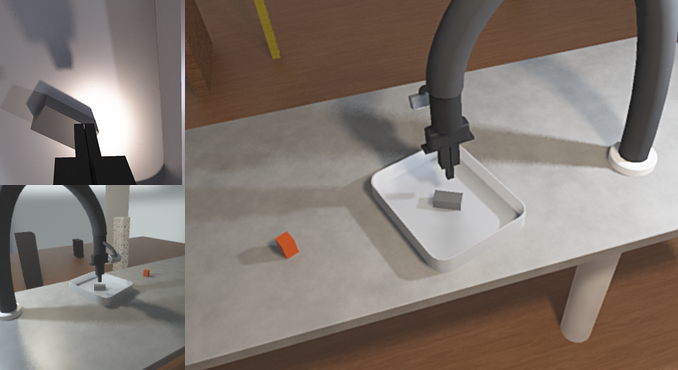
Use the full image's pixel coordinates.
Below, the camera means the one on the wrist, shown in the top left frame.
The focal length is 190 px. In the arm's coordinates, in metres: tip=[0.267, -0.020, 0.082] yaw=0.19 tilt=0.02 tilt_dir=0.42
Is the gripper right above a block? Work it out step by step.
Block: at (59, 121)
Going straight down, the gripper lands at: (78, 99)
Error right in the image: about -0.018 m
Error up in the image: about -0.011 m
Image right, in the arm's axes = (cos(yaw), sin(yaw)) = (cos(0.19), sin(0.19)) = (0.982, 0.189)
Image up, in the arm's axes = (-sin(yaw), cos(yaw)) = (-0.189, 0.982)
Move = error right * image right + error up * image up = -0.018 * (0.982, 0.189) + (-0.011) * (-0.189, 0.982) = (-0.016, -0.014) m
Goal = tip + move = (0.267, -0.020) + (-0.016, -0.014) = (0.251, -0.034) m
Length of the move = sqrt((-0.016)^2 + (-0.014)^2) = 0.021 m
Lined up (within 0.02 m)? 0.021 >= 0.02, so no
